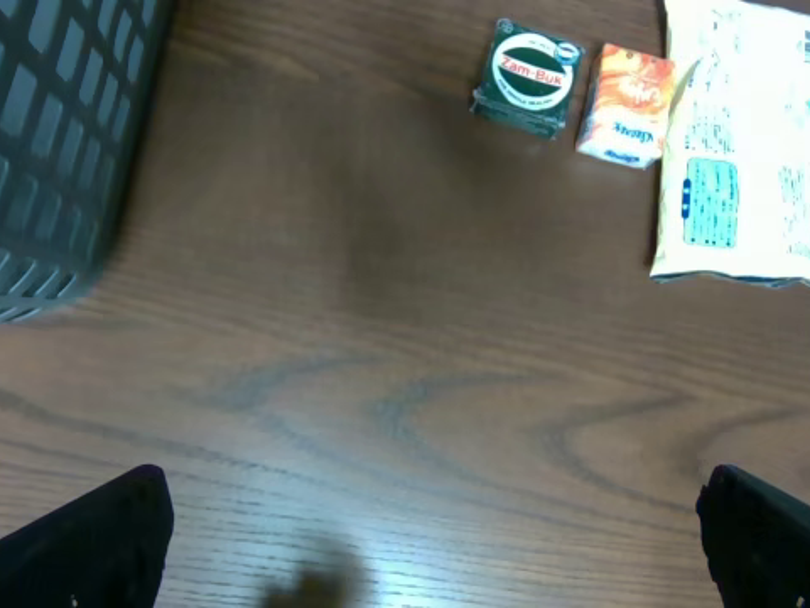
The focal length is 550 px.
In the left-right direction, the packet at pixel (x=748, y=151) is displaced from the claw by 21.2 cm right.
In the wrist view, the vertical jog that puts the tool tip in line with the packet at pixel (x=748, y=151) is 0.5 cm up.
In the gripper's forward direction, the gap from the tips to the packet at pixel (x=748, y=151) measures 30.1 cm.
